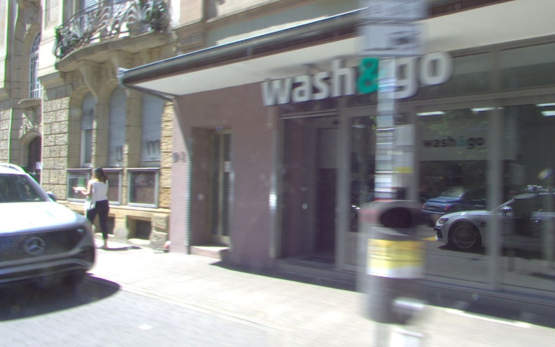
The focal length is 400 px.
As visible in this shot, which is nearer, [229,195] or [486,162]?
[229,195]

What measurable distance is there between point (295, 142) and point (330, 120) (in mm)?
1477

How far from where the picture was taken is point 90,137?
10.8 meters

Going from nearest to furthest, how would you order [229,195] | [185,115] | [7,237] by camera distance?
[7,237] < [229,195] < [185,115]

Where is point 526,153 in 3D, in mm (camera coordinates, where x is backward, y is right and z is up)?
(-9813, 6472, 501)

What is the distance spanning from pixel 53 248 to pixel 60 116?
748 centimetres

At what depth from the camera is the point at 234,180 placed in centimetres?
716

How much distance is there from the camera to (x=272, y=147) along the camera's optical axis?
682 centimetres

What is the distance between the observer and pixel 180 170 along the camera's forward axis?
8.24 m

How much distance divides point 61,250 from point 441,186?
796 cm

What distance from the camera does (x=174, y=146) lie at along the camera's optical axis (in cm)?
832

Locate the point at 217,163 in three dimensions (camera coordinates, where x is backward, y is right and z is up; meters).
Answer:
(-8.17, -1.15, 0.20)

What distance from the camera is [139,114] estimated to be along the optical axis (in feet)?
32.6

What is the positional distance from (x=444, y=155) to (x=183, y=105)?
6.21m

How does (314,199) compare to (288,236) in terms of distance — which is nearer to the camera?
(288,236)

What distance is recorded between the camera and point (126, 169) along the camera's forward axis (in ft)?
31.6

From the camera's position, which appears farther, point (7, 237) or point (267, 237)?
point (267, 237)

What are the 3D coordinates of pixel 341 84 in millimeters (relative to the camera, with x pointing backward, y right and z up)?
(-5170, 828, 1111)

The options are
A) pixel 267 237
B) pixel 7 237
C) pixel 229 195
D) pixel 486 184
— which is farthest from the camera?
pixel 486 184

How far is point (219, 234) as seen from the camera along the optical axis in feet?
24.1

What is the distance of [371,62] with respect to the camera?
8.96 feet

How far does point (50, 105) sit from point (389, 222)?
35.7 feet

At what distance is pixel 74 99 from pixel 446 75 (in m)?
10.0
